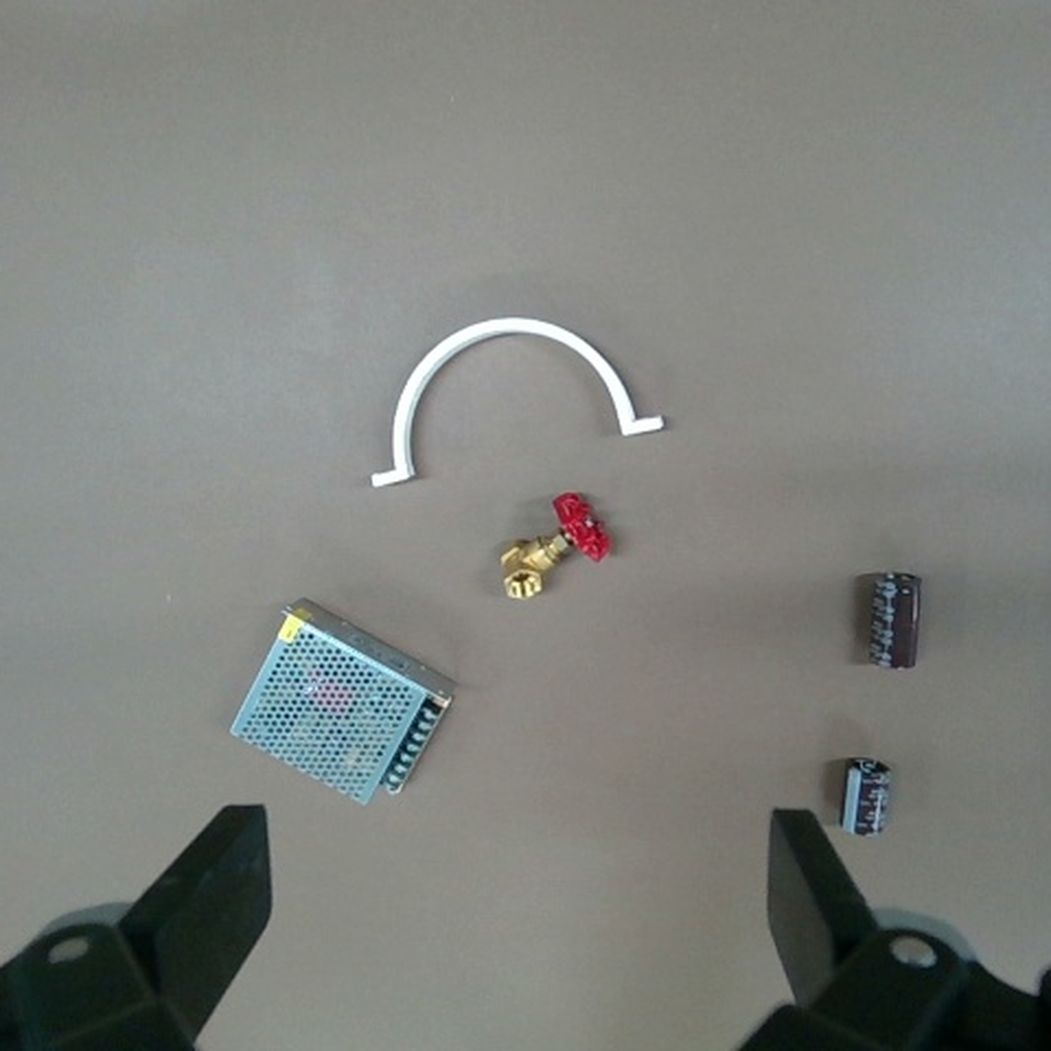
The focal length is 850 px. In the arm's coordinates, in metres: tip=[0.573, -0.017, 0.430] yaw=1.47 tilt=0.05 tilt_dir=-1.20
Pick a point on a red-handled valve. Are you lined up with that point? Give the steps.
Red-handled valve: at (552, 550)
Going straight down, the gripper lands at: (588, 553)
Gap right in the image ~ -0.023 m
Gap up in the image ~ 0.006 m
Image right, in the arm's axes = (cos(yaw), sin(yaw)) = (cos(1.47), sin(1.47)) = (0.101, 0.995)
Image up, in the arm's axes = (-sin(yaw), cos(yaw)) = (-0.995, 0.101)
Move = gap right * image right + gap up * image up = -0.023 * (0.101, 0.995) + 0.006 * (-0.995, 0.101) = (-0.008, -0.022) m
New position = tip + move = (0.573, -0.017) + (-0.008, -0.022) = (0.565, -0.039) m
Length of the move = sqrt((-0.008)**2 + (-0.022)**2) = 0.023 m
Lined up (within 0.02 m)? 0.023 >= 0.02, so no
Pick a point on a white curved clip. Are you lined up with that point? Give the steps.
White curved clip: at (506, 329)
Going straight down, the gripper lands at: (588, 553)
Gap right in the image ~ -0.051 m
Gap up in the image ~ 0.153 m
Image right, in the arm's axes = (cos(yaw), sin(yaw)) = (cos(1.47), sin(1.47)) = (0.101, 0.995)
Image up, in the arm's axes = (-sin(yaw), cos(yaw)) = (-0.995, 0.101)
Move = gap right * image right + gap up * image up = -0.051 * (0.101, 0.995) + 0.153 * (-0.995, 0.101) = (-0.157, -0.035) m
New position = tip + move = (0.573, -0.017) + (-0.157, -0.035) = (0.416, -0.052) m
Length of the move = sqrt((-0.157)**2 + (-0.035)**2) = 0.161 m
Lined up (within 0.02 m)? 0.161 >= 0.02, so no
